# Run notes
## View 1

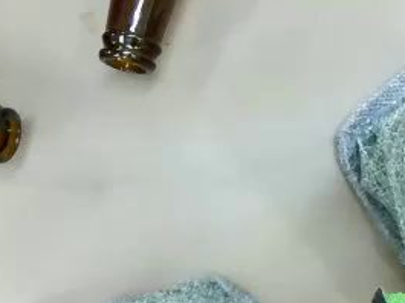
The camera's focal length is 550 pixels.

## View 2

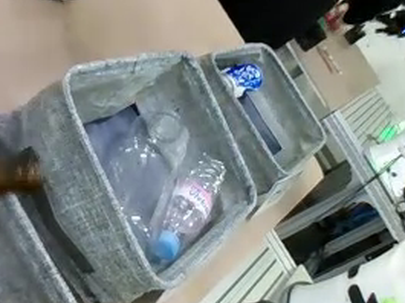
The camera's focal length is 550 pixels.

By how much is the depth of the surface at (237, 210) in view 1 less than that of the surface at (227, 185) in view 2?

19 inches.

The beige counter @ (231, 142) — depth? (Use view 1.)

~10 inches.

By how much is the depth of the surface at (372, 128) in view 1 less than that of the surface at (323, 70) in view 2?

73 inches.

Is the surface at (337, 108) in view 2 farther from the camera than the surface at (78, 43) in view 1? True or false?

True.

